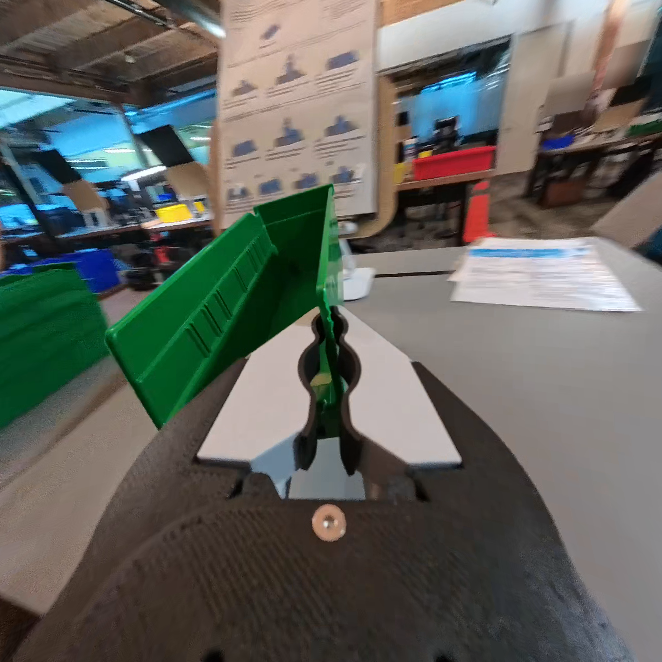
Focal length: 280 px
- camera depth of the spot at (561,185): 338.9 cm
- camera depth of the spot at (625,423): 24.1 cm
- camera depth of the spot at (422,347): 37.5 cm
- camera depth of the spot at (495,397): 28.7 cm
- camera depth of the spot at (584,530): 18.4 cm
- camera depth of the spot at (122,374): 43.3 cm
